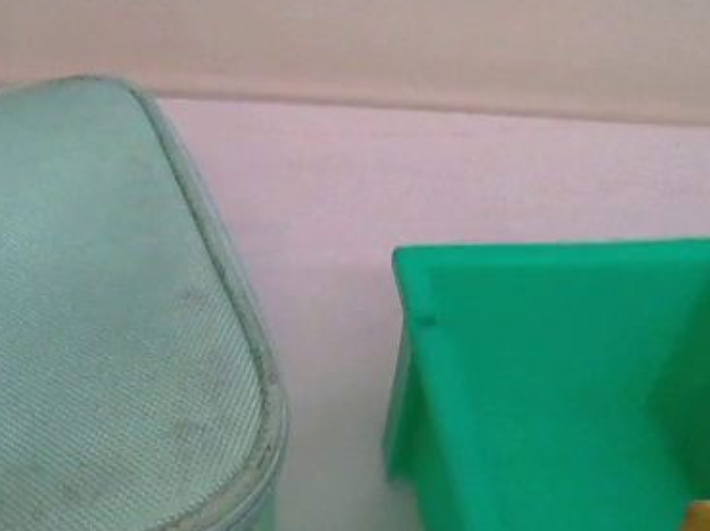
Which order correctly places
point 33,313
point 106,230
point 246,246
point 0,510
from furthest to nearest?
1. point 246,246
2. point 106,230
3. point 33,313
4. point 0,510

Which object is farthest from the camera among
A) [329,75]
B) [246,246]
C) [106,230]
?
[329,75]

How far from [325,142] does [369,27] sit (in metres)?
0.095

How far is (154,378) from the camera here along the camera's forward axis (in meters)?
0.189

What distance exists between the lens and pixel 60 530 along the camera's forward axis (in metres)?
0.158

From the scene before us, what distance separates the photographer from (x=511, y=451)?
288 mm

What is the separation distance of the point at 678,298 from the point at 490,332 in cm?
6.6

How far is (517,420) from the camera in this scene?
29.9 centimetres

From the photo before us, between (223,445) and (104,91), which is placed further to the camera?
(104,91)

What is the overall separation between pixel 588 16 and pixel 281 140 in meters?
0.206

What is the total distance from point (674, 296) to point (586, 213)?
0.137 metres

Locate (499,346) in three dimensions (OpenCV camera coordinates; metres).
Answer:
(0.052, 0.029, 0.281)

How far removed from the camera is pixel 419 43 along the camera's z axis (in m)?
0.491

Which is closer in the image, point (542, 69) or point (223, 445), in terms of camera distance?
point (223, 445)

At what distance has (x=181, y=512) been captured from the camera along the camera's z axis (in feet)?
0.534

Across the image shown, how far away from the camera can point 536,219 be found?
0.400 m

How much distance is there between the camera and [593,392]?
11.98 inches

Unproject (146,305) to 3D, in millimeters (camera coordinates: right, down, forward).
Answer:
(-59, 11, 209)

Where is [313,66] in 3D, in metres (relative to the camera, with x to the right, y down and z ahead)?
(-0.028, -0.133, 0.502)

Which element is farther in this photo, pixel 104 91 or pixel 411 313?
pixel 104 91

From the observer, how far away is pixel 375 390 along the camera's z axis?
1.006ft

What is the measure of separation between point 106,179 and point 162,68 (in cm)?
27.8

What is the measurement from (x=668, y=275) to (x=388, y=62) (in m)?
0.283
